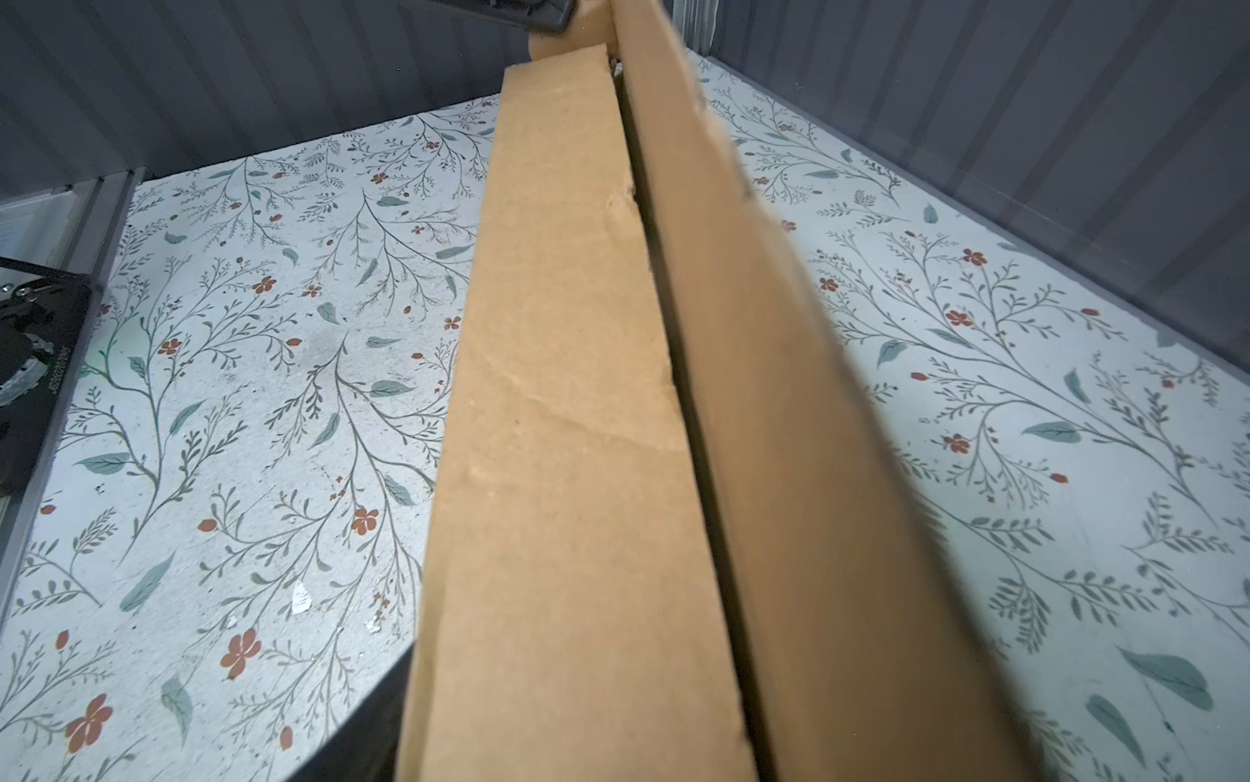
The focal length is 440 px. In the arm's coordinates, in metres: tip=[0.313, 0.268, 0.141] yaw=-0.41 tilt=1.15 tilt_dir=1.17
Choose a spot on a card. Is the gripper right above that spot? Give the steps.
Card: at (575, 474)
Going straight down, the gripper lands at: (596, 631)
Gap right in the picture ≈ -0.003 m
Gap up in the picture ≈ 0.016 m
Picture right, in the arm's axes = (cos(yaw), sin(yaw)) = (cos(-0.41), sin(-0.41)) = (0.917, -0.399)
Picture up, in the arm's axes = (-sin(yaw), cos(yaw)) = (0.399, 0.917)
Move = gap right × picture right + gap up × picture up = -0.003 × (0.917, -0.399) + 0.016 × (0.399, 0.917) = (0.004, 0.016) m
New position = tip + move = (0.313, 0.268) + (0.004, 0.016) = (0.317, 0.284) m
Length of the move = √(0.004² + 0.016²) = 0.016 m
Lined up (within 0.02 m)? 0.016 < 0.02, so yes
